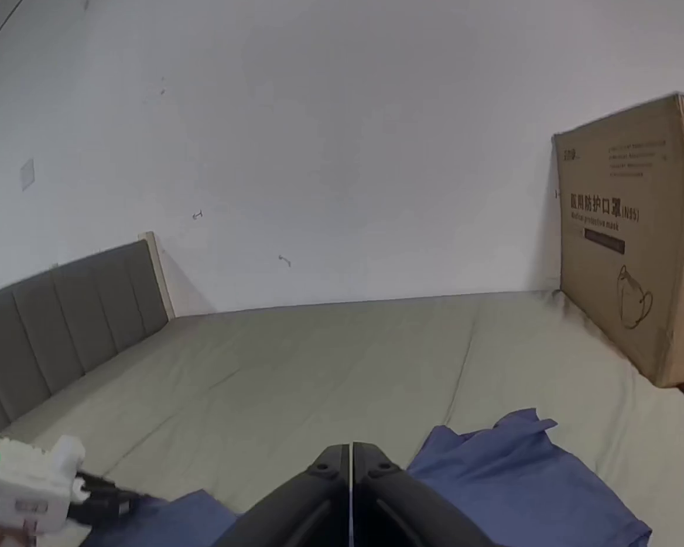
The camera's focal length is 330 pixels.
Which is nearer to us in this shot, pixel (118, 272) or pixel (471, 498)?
pixel (471, 498)
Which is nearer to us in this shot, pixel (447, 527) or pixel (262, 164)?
pixel (447, 527)
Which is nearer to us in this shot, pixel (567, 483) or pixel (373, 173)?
pixel (567, 483)
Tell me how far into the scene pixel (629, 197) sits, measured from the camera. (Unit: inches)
19.3 in
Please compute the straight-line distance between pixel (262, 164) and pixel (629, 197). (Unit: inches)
41.8 in
